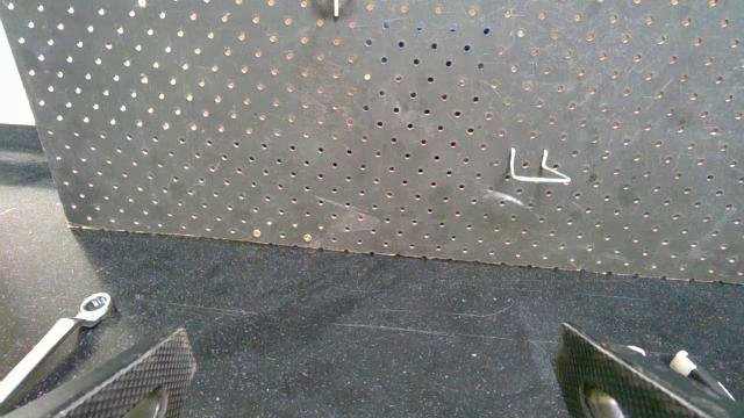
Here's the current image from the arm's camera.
Input: Whether the pegboard @ (257, 121) is to the gripper's right. Answer in JSON.
Output: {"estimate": false}
Input: Given the gripper's current pointing direction, how far ahead of the fingertips is the pegboard @ (257, 121) (inches)? Answer in JSON.
Output: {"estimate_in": 10.1}
Input: Approach-axis distance from fingertips to the wrench @ (97, 305), please. Use inches. Answer in JSON.
Output: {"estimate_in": 6.1}
Input: teleop check: sideways distance from claw to the wrench @ (97, 305) (inches)? Answer in JSON. Use signs: + is right.
Output: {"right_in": -9.1}
